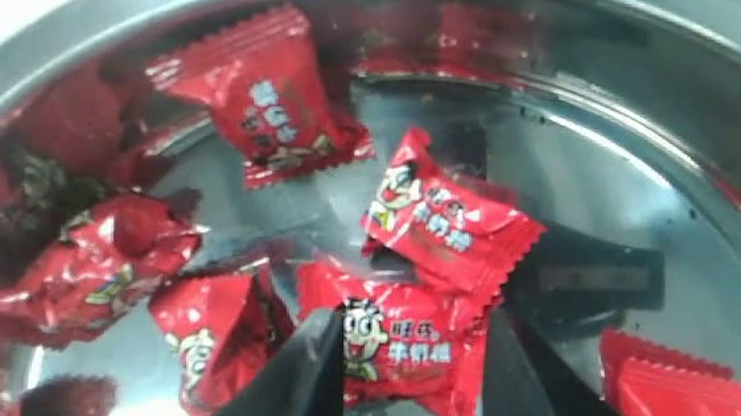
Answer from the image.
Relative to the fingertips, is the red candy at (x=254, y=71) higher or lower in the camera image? Higher.
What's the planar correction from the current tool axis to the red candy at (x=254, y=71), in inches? Left by 1.1 inches and up by 2.0 inches.
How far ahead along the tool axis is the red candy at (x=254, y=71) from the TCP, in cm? 1.0 centimeters.
